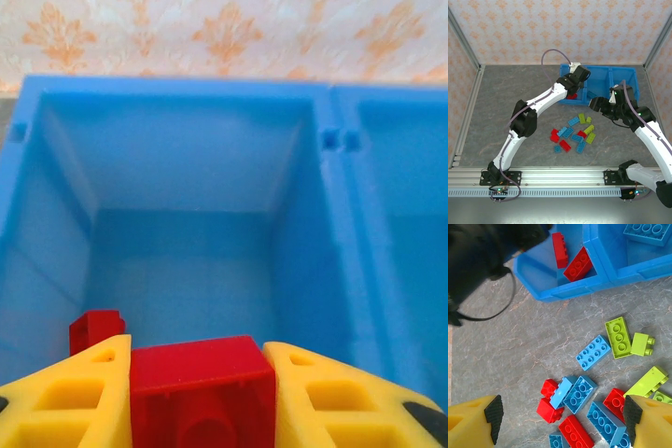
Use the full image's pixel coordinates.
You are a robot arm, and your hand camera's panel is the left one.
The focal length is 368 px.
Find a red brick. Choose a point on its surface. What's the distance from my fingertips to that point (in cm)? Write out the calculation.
Where the fingertips would meet: pixel (203, 360), depth ≈ 9.4 cm
Red brick: pixel (199, 366), depth ≈ 7.5 cm
Ahead = object depth - fingertip depth = 7.5 - 9.4 = -1.9 cm
Right of the fingertips ≈ -0.1 cm
Down from the fingertips ≈ -0.6 cm
Distance = sqrt(ahead^2 + right^2 + down^2) = sqrt((-1.9)^2 + (-0.1)^2 + (-0.6)^2) = 2.0 cm
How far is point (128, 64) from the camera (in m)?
0.332
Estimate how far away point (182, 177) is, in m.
0.233
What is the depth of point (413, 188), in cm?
24.1
